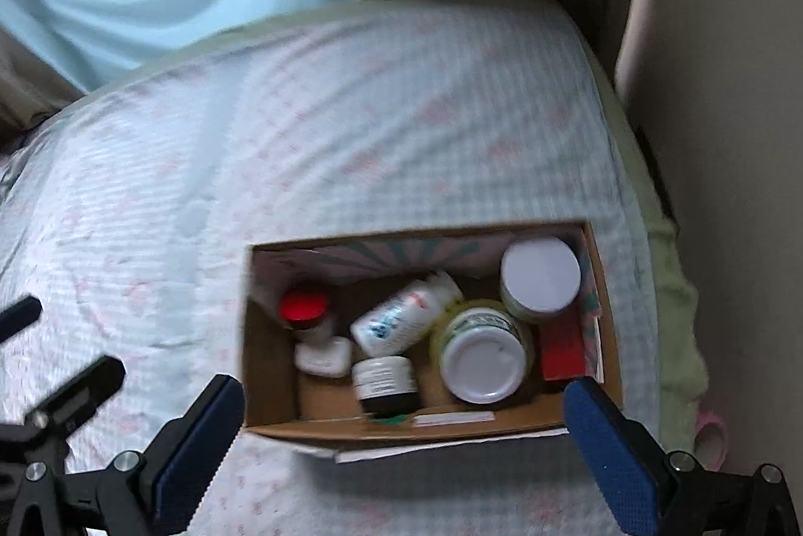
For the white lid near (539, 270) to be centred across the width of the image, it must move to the left.
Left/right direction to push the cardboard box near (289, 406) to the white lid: right.
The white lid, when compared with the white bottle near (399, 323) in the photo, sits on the right.
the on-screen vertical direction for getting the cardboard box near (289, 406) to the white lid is up
